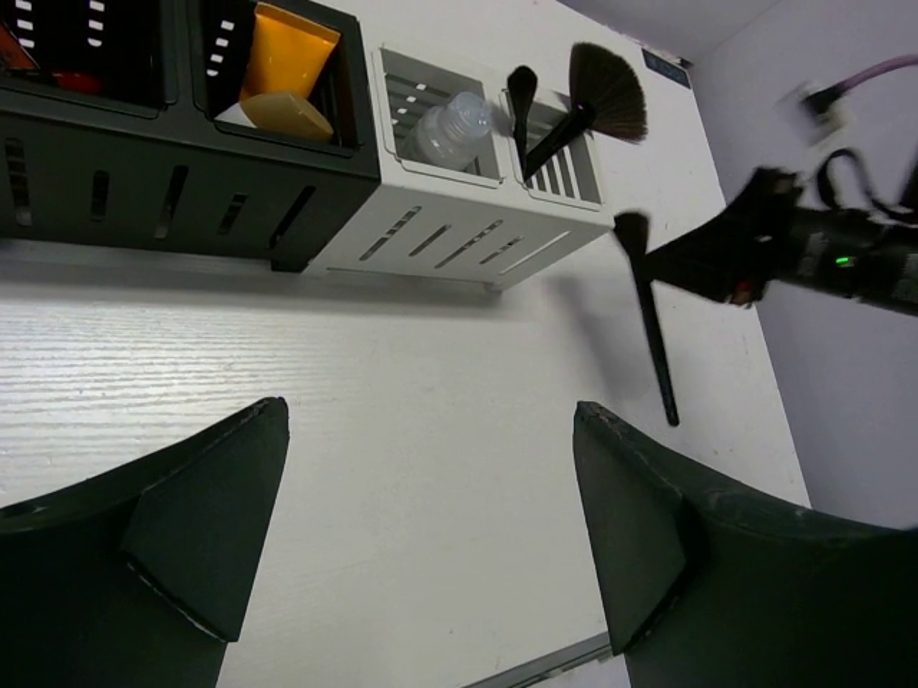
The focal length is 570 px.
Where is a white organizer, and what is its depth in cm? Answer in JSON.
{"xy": [476, 225], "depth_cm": 36.4}
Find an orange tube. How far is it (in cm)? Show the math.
Position in the image: (291, 46)
Edges: (251, 51), (323, 64)
Size in the image = sqrt((323 - 251)^2 + (64 - 51)^2) = 73 px
Actual size ≈ 3.8 cm
Depth = focal length * actual size / size in the image = 570 * 3.8 / 73 = 29.7 cm
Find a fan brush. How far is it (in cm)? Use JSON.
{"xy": [607, 96], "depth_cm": 40.1}
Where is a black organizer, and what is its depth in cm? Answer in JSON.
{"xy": [132, 168], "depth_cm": 25.1}
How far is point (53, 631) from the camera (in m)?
0.065
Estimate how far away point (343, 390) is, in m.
0.394
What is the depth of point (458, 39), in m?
0.568
